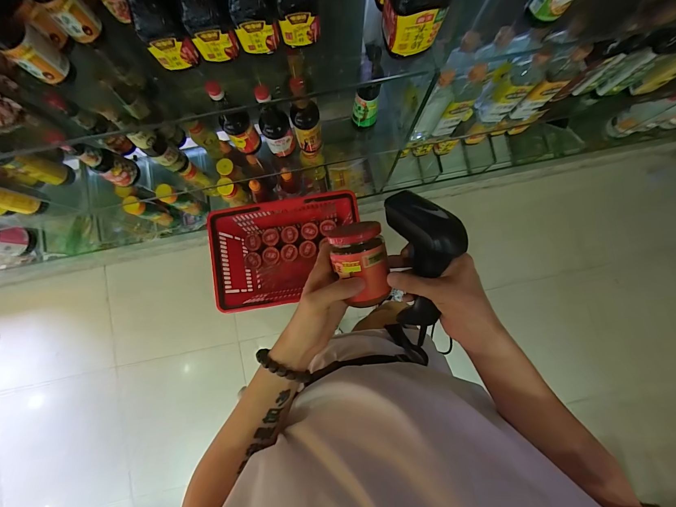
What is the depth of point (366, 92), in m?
0.68
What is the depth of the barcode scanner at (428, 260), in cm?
36.0
